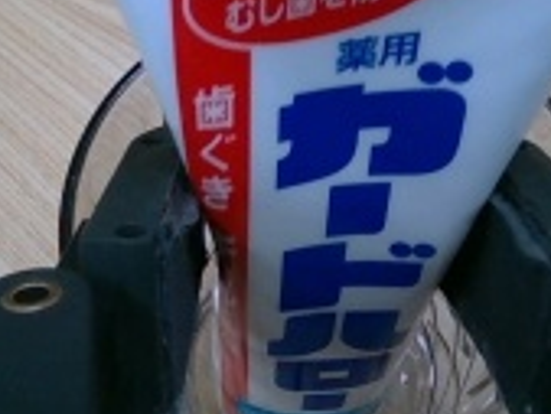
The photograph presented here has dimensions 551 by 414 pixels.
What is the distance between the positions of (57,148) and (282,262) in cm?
15.6

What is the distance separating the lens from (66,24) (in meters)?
0.245

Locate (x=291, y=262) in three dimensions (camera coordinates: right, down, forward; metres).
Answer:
(0.002, 0.006, 0.086)

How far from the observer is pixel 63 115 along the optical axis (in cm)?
22.8

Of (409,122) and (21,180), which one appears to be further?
(21,180)

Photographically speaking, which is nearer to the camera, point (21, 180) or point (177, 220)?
point (177, 220)

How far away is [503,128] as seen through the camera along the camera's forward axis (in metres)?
0.071

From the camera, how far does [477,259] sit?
0.301ft

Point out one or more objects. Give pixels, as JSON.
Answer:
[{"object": "toothpaste tube", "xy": [347, 92]}]

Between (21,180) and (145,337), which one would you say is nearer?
(145,337)

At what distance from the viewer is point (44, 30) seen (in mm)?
243

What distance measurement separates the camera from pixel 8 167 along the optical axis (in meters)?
0.220

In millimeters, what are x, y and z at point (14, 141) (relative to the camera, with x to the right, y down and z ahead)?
(-83, -21, 224)

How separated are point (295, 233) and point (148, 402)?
25mm

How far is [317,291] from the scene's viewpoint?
0.090 m

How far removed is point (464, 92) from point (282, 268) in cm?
3.2

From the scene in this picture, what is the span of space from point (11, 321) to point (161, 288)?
15 millimetres

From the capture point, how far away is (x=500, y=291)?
8.6 centimetres
